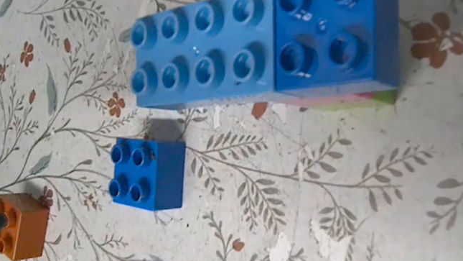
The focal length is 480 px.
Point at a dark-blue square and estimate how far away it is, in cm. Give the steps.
Position in the image: (334, 22)
Edges: (276, 28), (398, 26)
Apparent size = √((398 − 276)² + (28 − 26)²) = 122 px
True size ≈ 3.5 cm
Distance from the camera = focal length × true size / apparent size = 480 × 3.5 / 122 = 13.8 cm
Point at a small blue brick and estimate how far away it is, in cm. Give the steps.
Position in the image: (147, 173)
Edges: (113, 172), (184, 177)
Apparent size = √((184 − 113)² + (177 − 172)²) = 71 px
True size ≈ 3.6 cm
Distance from the camera = focal length × true size / apparent size = 480 × 3.6 / 71 = 24.3 cm
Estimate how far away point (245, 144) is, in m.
0.224
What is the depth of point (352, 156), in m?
0.193
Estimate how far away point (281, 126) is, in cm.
21.3
